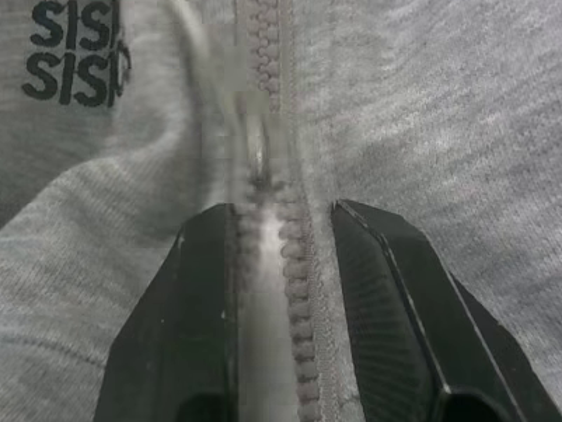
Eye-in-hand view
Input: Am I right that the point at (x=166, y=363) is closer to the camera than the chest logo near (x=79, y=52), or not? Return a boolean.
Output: True
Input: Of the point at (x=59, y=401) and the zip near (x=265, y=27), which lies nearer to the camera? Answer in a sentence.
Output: Between the point at (x=59, y=401) and the zip near (x=265, y=27), the lens is nearest to the point at (x=59, y=401).
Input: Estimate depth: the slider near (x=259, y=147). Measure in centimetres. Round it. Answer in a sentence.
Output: Relative to the camera, the slider near (x=259, y=147) sits at a depth of 11 cm.
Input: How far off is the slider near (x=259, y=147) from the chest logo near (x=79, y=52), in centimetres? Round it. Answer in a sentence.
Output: As the crow flies, the chest logo near (x=79, y=52) to the slider near (x=259, y=147) is 5 cm.
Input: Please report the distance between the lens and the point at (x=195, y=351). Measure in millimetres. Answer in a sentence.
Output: The distance between the lens and the point at (x=195, y=351) is 64 mm.
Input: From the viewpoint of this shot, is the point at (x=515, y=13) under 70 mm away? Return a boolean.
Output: False
